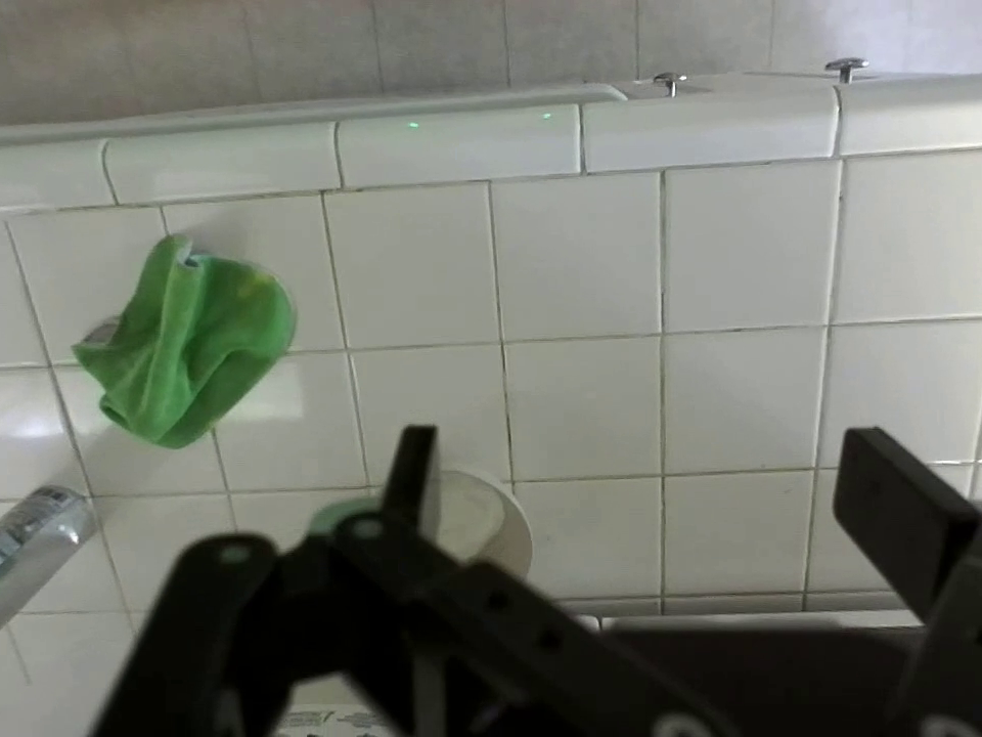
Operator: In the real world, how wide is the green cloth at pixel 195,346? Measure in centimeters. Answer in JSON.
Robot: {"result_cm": 10.1}
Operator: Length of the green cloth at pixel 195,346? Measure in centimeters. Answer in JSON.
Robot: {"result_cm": 14.5}
